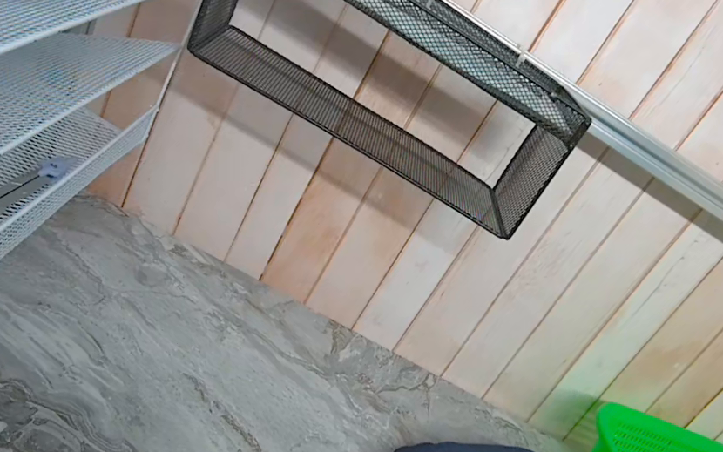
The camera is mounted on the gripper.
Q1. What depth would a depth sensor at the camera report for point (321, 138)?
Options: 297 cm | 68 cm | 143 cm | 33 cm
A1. 68 cm

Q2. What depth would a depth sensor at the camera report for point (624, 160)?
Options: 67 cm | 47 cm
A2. 67 cm

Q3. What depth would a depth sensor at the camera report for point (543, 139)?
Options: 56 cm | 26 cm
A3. 56 cm

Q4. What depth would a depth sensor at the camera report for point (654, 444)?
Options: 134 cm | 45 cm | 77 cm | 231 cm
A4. 77 cm

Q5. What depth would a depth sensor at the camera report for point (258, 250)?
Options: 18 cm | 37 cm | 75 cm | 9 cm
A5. 75 cm

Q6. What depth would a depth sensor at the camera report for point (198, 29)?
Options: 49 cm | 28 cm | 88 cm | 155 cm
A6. 49 cm

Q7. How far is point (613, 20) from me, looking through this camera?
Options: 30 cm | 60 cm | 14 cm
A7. 60 cm

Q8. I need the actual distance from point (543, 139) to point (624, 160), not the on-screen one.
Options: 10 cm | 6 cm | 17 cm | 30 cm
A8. 17 cm

